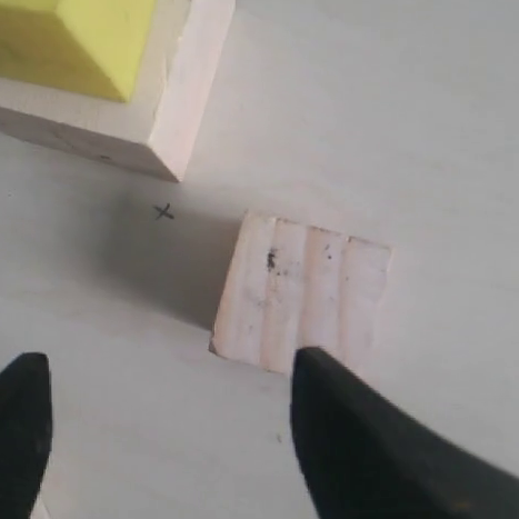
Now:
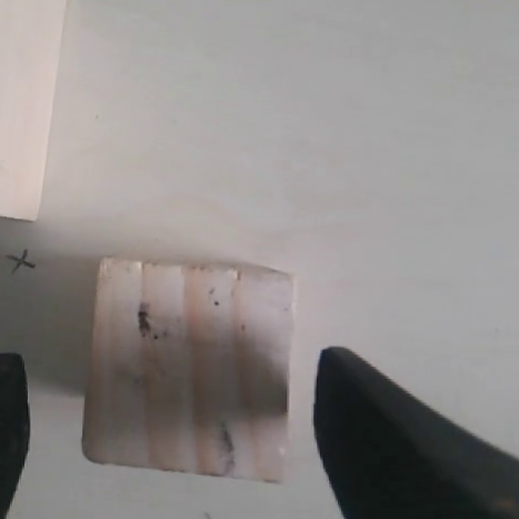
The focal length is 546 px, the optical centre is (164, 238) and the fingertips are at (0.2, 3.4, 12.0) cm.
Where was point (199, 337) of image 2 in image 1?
[312, 279]
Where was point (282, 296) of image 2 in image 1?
[381, 260]
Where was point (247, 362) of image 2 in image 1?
[346, 304]
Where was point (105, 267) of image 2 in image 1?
[248, 216]
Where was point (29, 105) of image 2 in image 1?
[199, 90]
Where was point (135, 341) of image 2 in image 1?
[262, 274]
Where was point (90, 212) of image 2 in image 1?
[224, 183]
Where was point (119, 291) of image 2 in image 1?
[256, 236]
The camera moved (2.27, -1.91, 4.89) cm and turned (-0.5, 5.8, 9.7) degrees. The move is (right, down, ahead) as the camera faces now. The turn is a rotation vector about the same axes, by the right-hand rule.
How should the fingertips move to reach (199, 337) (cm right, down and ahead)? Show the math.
Same point in image 1: (312, 279)
Lens distortion: small
Corrected for the turn = (312, 279) rotated by (0.5, -5.8, -9.7) degrees = (259, 253)
Shift in y = 253 - 337 = -84 px
Pixels from centre = 253 - 238 = 15 px
Depth = (focal length * move down - pixels from centre * move ahead) / shift = (546 * (-1.91) - 15 * 4.89) / (-84) = (-1042.86 - 73.35) / (-84) = -1116.21 / (-84) = 13.3 cm
Right of the camera = (x - centre x) * depth / focal length = (199 - 164) * 13.3 / 546 = 0.9 cm
Down from the camera = (y - centre y) * depth / focal length = (337 - 238) * 13.3 / 546 = 2.4 cm
Offset = (right, down, depth) - fingertips = (0.9, 2.4, 13.3) - (0.2, 3.4, 12.0) = (0.7, -1.0, 1.3) cm
Between the fingers? maybe
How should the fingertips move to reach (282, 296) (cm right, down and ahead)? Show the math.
Same point in image 1: (381, 260)
Lens distortion: small
Corrected for the turn = (381, 260) rotated by (0.5, -5.8, -9.7) degrees = (320, 224)
Shift in y = 224 - 296 = -72 px
Pixels from centre = 224 - 238 = -14 px
Depth = (focal length * move down - pixels from centre * move ahead) / shift = (546 * (-1.91) - (-14) * 4.89) / (-72) = (-1042.86 - (-68.46)) / (-72) = -974.4 / (-72) = 13.5 cm
Right of the camera = (x - centre x) * depth / focal length = (282 - 164) * 13.5 / 546 = 2.9 cm
Down from the camera = (y - centre y) * depth / focal length = (296 - 238) * 13.5 / 546 = 1.4 cm
Offset = (right, down, depth) - fingertips = (2.9, 1.4, 13.5) - (0.2, 3.4, 12.0) = (2.7, -2.0, 1.5) cm
Between the fingers? no
